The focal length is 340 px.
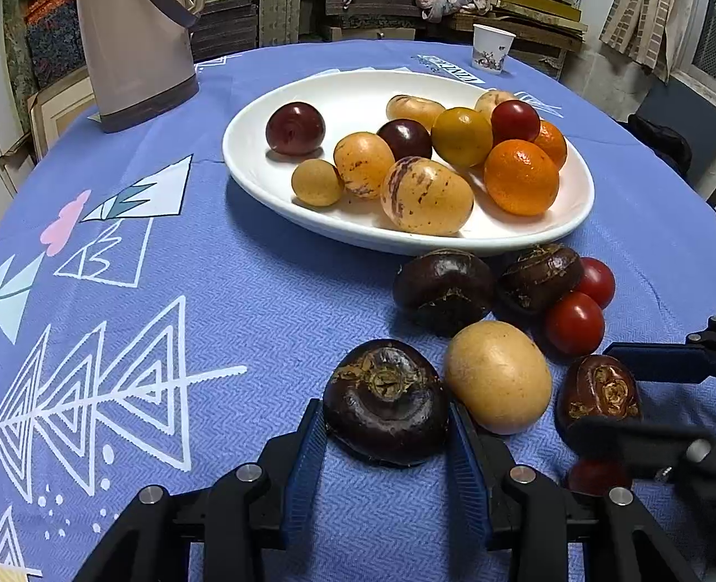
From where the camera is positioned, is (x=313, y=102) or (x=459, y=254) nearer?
(x=459, y=254)

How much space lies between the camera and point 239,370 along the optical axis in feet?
0.450

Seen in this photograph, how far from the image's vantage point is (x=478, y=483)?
7.1 cm

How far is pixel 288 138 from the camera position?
0.205m

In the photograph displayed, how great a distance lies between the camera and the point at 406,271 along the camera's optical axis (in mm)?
131

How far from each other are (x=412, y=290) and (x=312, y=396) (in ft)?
0.187

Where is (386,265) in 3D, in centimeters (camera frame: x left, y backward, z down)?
(-1.4, -17.3, -1.3)

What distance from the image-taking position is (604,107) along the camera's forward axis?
1186 millimetres

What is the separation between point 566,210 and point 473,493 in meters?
0.179

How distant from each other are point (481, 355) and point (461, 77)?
1.566 ft

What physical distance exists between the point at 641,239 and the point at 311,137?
26.2 cm

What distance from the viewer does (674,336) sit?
5.67 inches

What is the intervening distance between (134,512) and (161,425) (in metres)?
0.072

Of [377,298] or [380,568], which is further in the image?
[377,298]

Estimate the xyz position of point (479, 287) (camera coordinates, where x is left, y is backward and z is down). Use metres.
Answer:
(-0.046, -0.125, -0.002)

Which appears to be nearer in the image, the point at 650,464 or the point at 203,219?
the point at 650,464

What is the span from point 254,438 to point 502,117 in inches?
8.56

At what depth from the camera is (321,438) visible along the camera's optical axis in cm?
10.9

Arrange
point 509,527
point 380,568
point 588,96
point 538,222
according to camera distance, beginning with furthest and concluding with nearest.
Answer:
point 588,96
point 538,222
point 380,568
point 509,527

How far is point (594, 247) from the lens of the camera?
0.625 feet

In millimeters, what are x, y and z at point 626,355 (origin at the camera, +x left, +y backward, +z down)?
(-123, -119, 27)

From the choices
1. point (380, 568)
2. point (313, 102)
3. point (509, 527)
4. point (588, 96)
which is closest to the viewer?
point (509, 527)

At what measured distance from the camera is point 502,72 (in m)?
0.476
